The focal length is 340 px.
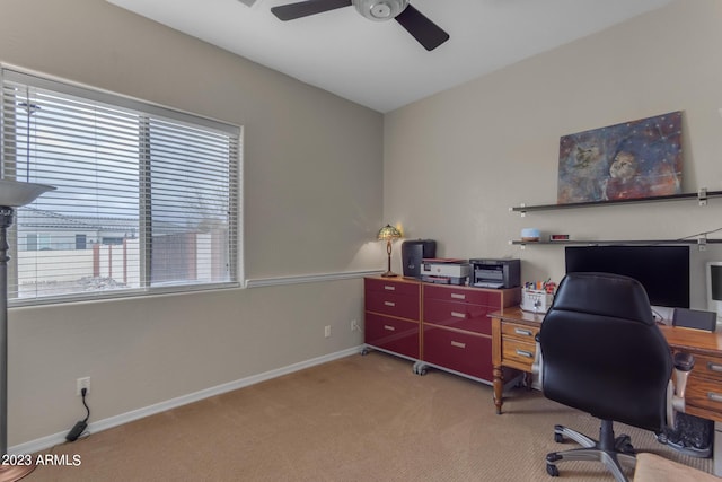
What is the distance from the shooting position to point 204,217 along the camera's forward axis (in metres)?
2.74

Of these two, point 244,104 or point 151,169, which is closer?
point 151,169

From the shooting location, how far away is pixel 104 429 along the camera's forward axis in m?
2.19

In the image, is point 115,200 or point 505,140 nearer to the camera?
point 115,200

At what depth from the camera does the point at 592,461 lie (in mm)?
1854

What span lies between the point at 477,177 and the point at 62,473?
3.60 metres

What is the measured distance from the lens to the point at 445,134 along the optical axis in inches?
138

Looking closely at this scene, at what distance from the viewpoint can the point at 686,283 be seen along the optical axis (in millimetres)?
2029

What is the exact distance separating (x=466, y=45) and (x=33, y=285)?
134 inches

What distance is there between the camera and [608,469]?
1763 mm

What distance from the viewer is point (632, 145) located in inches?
92.9

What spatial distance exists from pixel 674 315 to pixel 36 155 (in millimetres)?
3960

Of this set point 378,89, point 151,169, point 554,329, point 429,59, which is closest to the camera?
point 554,329

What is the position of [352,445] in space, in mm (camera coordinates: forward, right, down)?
(2041, -51, 1236)

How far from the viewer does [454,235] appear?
347 cm

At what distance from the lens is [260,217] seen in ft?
9.84

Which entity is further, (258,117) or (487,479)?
(258,117)

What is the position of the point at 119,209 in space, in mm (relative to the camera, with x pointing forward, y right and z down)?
(2322, -1666, -217)

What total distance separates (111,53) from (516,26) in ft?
9.30

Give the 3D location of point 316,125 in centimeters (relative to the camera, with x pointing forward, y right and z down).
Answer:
(344, -45, -117)

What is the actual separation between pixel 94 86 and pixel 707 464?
4294 millimetres

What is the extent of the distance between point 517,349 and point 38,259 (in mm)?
3087

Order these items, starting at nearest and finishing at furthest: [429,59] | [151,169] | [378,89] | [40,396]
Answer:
[40,396], [151,169], [429,59], [378,89]
